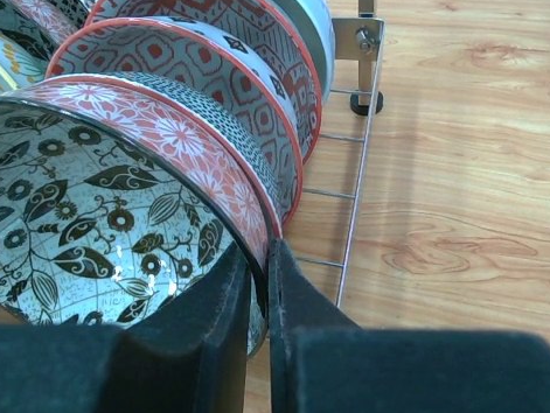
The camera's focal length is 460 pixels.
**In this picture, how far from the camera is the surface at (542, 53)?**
Looks like 33.7 centimetres.

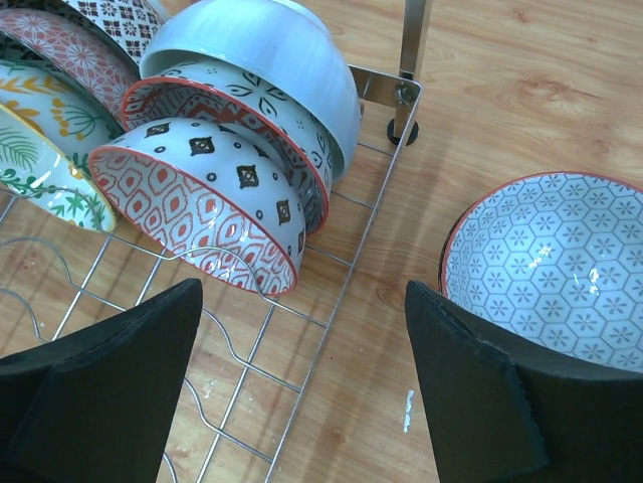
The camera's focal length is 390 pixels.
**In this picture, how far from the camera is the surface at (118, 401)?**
Looks like 9.0 centimetres.

